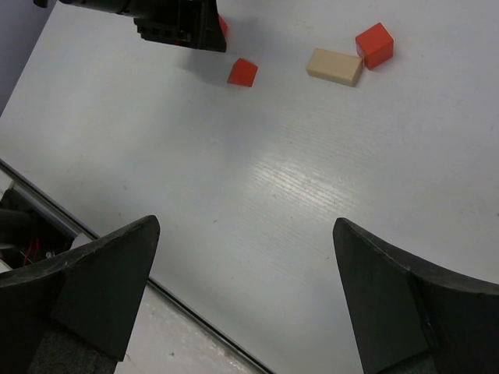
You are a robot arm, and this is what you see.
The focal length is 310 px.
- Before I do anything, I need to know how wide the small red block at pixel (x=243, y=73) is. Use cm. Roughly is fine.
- 3 cm.
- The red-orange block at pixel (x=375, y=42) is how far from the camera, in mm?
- 317 mm.
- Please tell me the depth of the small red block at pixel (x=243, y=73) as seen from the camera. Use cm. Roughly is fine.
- 40 cm.
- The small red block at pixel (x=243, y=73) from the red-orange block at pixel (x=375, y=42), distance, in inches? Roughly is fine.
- 6 in.
